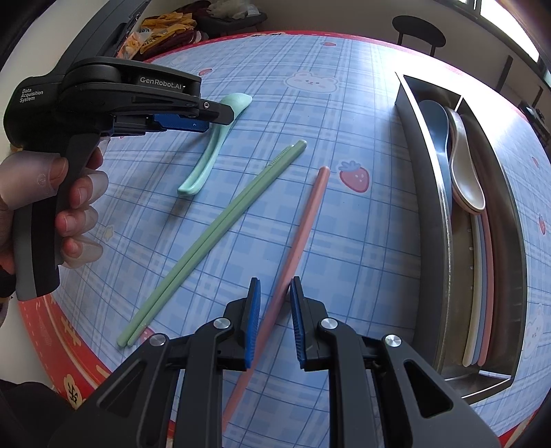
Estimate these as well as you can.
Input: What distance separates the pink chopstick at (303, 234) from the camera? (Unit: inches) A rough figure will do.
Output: ~6 inches
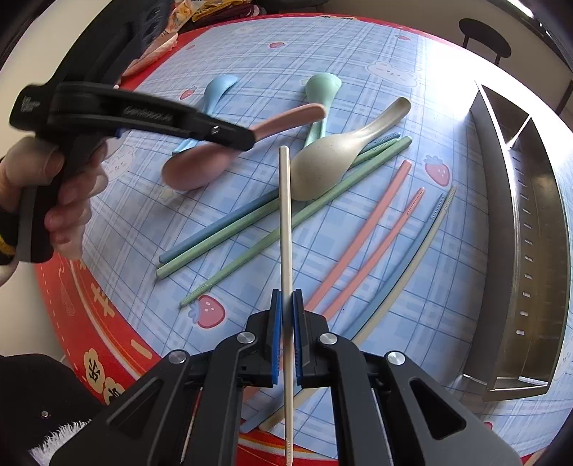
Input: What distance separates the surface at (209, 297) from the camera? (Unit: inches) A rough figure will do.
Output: ~6 inches
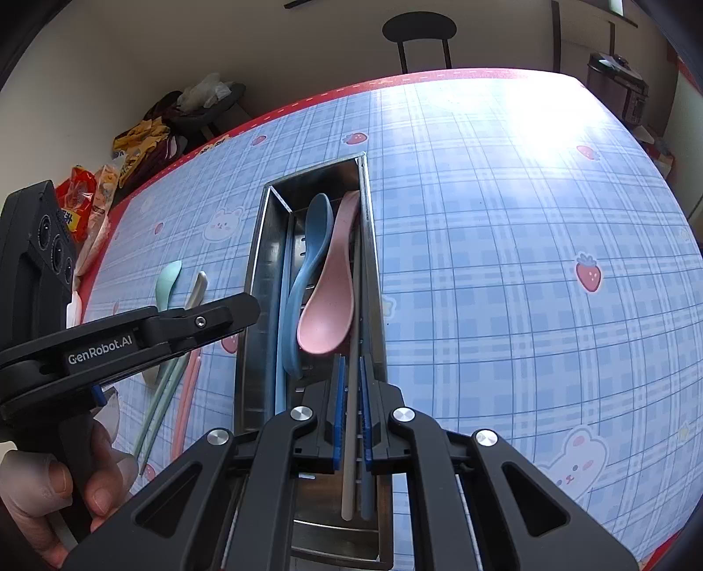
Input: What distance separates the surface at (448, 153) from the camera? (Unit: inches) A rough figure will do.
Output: ~9 inches
